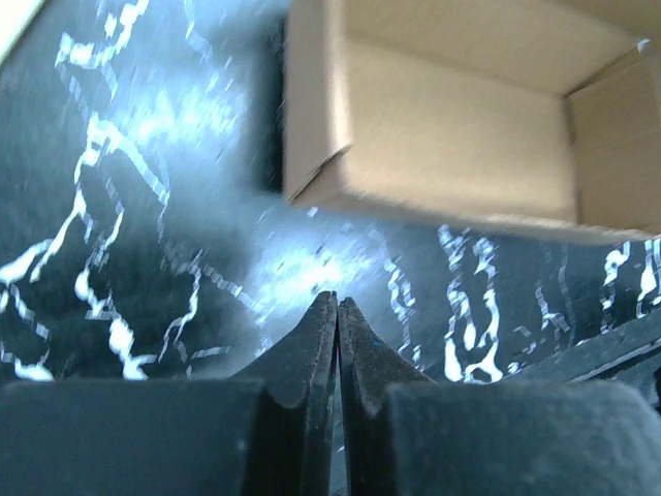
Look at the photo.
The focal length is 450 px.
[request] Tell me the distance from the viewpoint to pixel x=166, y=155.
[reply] 189 mm
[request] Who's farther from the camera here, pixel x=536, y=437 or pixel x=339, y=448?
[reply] pixel x=339, y=448
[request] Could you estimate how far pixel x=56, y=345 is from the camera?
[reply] 180 mm
